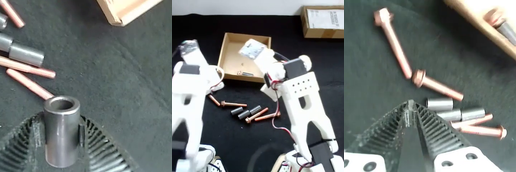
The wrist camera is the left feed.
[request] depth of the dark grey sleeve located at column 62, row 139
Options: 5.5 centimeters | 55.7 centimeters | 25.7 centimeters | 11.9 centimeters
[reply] 11.9 centimeters
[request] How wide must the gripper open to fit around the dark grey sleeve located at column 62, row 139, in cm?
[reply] 1.8 centimeters
